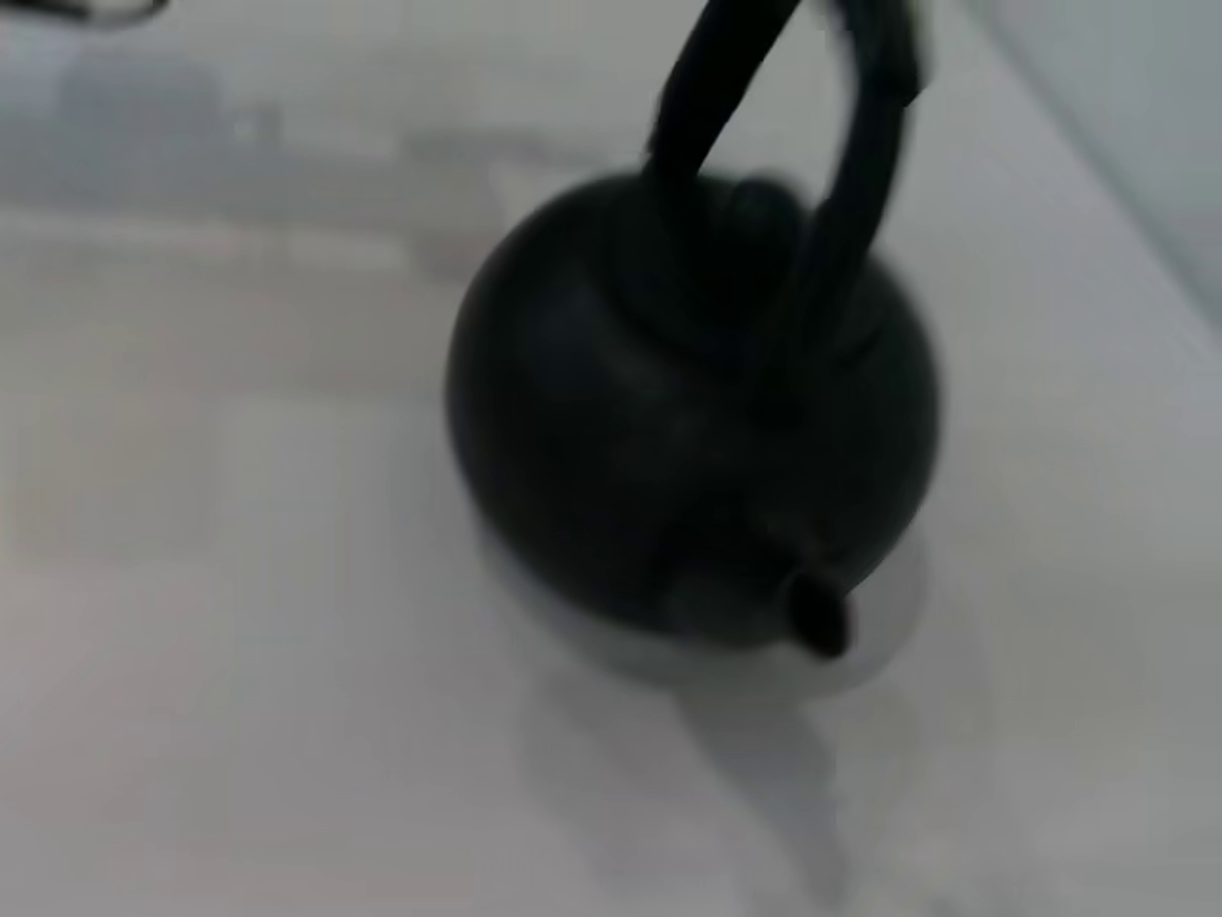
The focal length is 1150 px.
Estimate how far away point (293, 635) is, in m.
0.299
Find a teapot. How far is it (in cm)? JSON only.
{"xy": [650, 440], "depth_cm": 26.6}
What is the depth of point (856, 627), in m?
0.342
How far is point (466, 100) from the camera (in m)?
0.496
